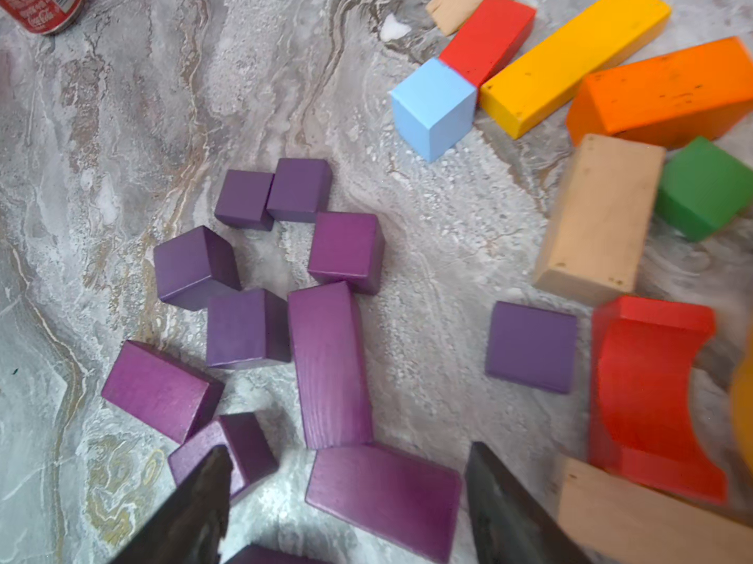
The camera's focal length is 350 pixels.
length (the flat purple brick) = 6 centimeters.
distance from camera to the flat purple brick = 14 centimeters.
